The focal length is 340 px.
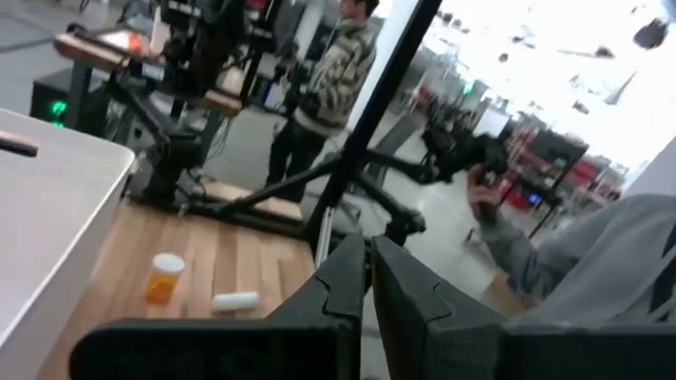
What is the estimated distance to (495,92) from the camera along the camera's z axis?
469.9 centimetres

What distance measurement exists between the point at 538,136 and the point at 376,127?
4106mm

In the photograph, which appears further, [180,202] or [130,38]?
[130,38]

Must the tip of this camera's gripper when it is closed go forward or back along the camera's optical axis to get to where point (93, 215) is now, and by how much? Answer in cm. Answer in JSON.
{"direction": "forward", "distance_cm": 21.4}

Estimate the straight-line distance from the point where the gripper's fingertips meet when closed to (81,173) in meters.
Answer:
0.485

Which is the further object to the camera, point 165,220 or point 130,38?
point 130,38

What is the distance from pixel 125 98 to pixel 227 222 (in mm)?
360

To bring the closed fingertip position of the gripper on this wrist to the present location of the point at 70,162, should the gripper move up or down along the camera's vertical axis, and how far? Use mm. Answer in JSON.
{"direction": "up", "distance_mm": 59}

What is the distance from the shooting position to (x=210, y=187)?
2.960 ft

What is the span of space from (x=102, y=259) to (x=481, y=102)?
5.044 meters

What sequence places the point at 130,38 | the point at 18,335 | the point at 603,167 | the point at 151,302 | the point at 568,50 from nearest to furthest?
the point at 18,335 < the point at 151,302 < the point at 130,38 < the point at 603,167 < the point at 568,50

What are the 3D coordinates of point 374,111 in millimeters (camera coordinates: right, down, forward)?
(72, -173, 729)

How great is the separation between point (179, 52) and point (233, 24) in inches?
5.37

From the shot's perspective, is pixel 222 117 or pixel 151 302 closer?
pixel 151 302

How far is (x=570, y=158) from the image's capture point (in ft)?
12.777

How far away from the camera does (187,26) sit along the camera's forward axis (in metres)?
0.545

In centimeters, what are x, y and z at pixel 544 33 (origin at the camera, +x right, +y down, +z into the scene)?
(261.3, -204.5, 434.0)

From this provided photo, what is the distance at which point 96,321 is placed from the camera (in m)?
0.464

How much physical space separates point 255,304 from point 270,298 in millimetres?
56

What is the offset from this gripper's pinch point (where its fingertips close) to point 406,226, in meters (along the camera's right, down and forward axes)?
(0.171, 0.075, 0.841)

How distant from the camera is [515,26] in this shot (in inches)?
176.04

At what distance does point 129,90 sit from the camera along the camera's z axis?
762 mm

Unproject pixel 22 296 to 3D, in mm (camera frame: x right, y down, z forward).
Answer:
(-420, 137, 448)

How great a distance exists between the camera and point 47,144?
422 mm

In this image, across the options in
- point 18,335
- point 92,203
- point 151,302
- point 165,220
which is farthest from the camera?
point 165,220

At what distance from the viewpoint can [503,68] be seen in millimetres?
4609

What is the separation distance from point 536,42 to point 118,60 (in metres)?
4.755
